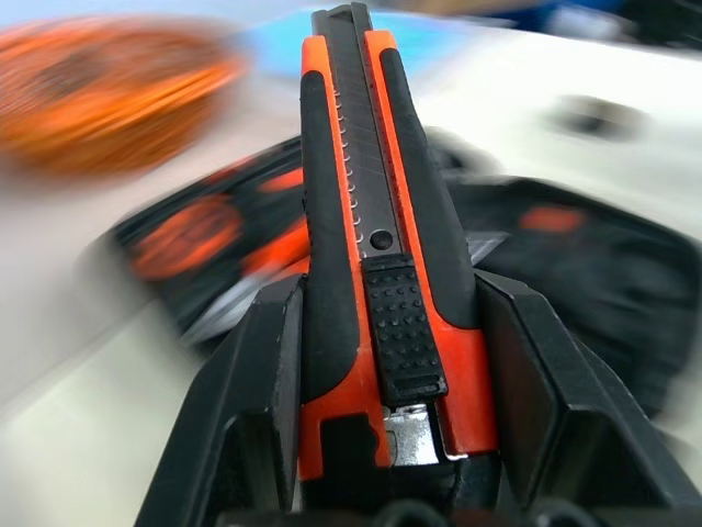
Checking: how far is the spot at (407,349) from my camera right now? about 7.9 cm
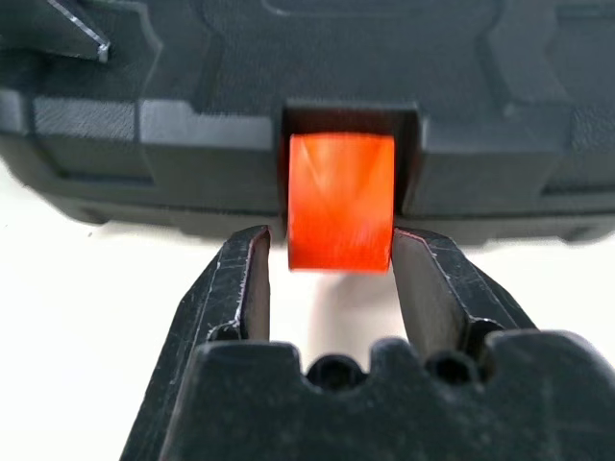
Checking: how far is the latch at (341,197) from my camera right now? about 10.3 cm
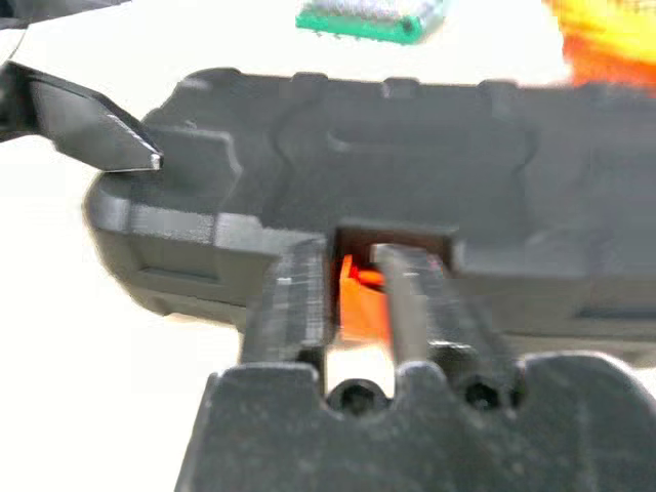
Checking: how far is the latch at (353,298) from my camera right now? about 13.2 cm
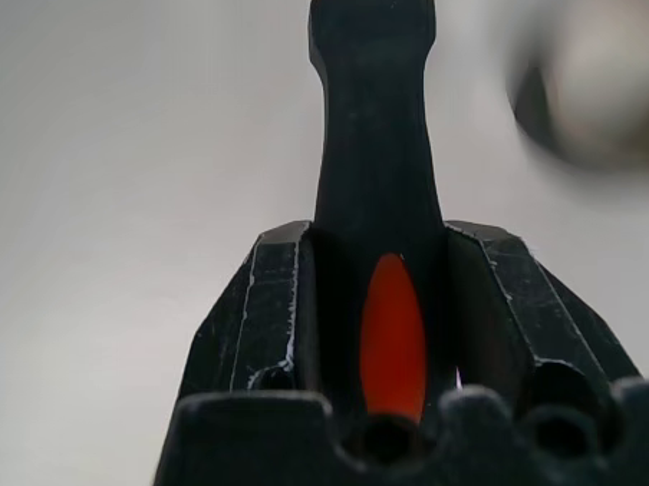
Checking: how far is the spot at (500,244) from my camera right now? about 8.4 cm
